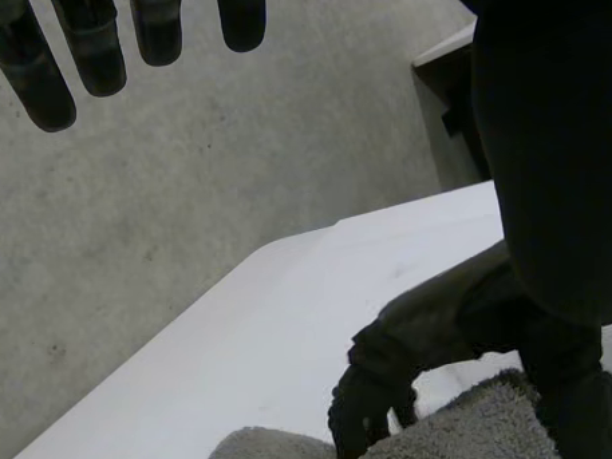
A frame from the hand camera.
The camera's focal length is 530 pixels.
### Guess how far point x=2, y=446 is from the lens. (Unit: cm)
58.2 cm.

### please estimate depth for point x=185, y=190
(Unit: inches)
Point x=185, y=190 sits about 34.8 in away.

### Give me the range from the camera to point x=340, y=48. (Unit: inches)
I'd say 54.4 in.

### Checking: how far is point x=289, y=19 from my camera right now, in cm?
122.6 cm, roughly.

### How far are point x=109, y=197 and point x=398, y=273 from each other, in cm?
I'd say 44.3 cm.

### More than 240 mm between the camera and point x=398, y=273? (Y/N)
Y

